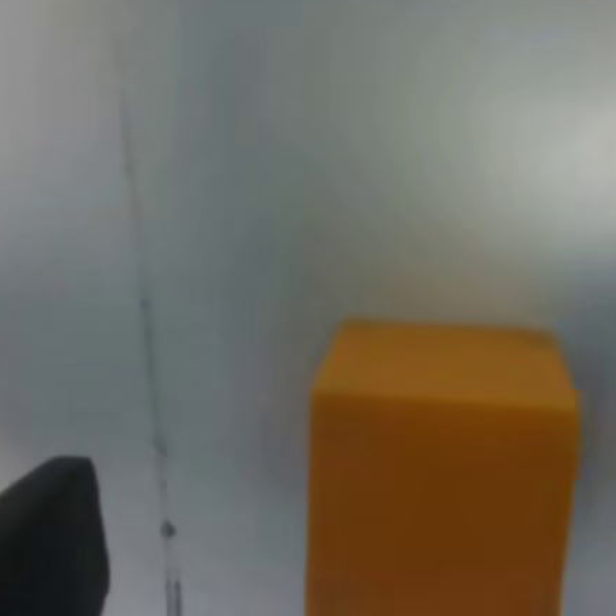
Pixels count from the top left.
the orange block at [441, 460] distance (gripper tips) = 0.7 cm
